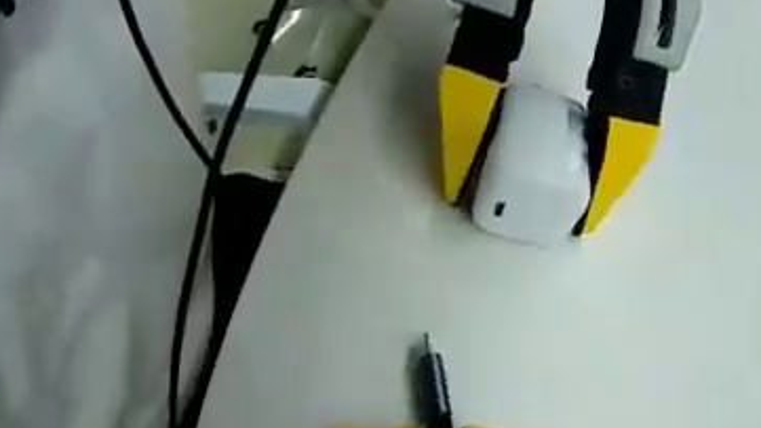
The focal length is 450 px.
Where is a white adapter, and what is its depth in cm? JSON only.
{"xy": [525, 171], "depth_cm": 13.9}
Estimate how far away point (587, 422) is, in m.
0.134
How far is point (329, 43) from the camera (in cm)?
120.0
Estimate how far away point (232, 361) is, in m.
0.126
